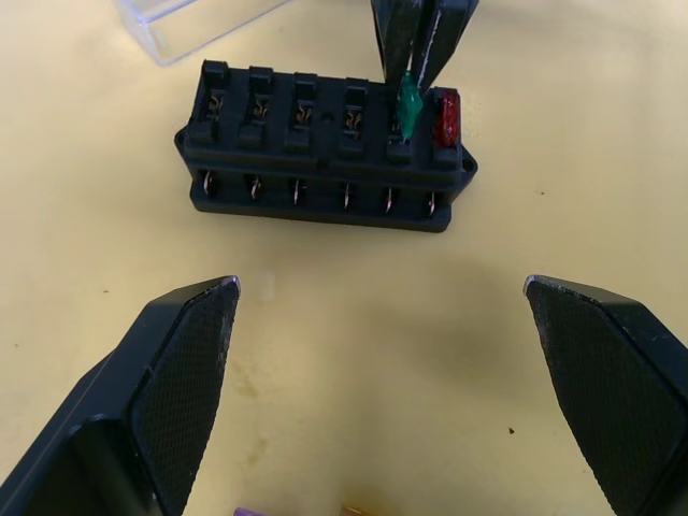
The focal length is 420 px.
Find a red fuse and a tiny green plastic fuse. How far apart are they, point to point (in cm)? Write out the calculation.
Red fuse: pixel (445, 133), depth ≈ 12.7 cm
Tiny green plastic fuse: pixel (410, 101), depth ≈ 12.2 cm
Offset across the image ≈ 1.4 cm
Depth offset = 12.7 - 12.2 = 0.5 cm
Distance = √(offset across the image² + depth offset²) = √(1.4² + 0.5²) = 1.5 cm
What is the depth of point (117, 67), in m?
0.171
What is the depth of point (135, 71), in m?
0.170
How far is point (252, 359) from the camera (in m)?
0.126
